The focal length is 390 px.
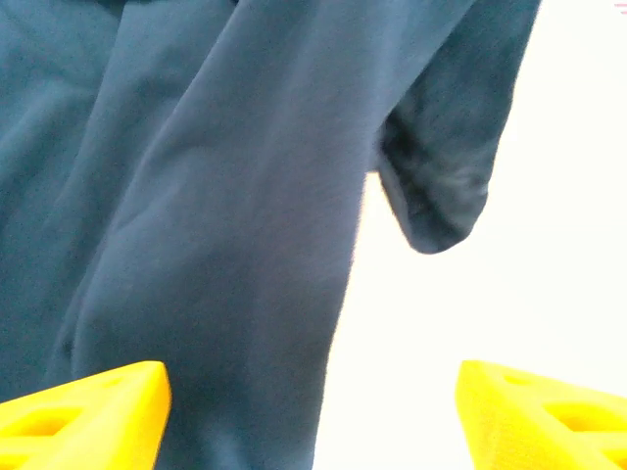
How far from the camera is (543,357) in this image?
256 millimetres

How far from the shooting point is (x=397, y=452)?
0.694 ft

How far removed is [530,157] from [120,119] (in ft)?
1.000

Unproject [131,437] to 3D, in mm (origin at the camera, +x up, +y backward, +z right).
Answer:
(-41, -77, -36)

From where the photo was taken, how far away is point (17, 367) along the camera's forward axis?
0.572 feet

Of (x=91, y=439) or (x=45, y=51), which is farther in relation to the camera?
(x=45, y=51)

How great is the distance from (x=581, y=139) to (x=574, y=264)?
126mm

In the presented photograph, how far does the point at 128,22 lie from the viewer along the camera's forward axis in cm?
23.1

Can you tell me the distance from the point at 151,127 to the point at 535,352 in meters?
0.279

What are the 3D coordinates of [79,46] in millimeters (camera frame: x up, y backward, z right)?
(120, -240, -144)

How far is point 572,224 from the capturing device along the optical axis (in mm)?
302

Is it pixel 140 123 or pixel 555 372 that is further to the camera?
pixel 555 372

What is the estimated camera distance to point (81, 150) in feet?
0.674

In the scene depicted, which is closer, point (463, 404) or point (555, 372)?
point (463, 404)

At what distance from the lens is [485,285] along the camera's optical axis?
262mm

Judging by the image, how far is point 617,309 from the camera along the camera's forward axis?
0.939 ft

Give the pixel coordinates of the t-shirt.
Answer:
(216, 196)

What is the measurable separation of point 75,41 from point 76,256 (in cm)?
14.4
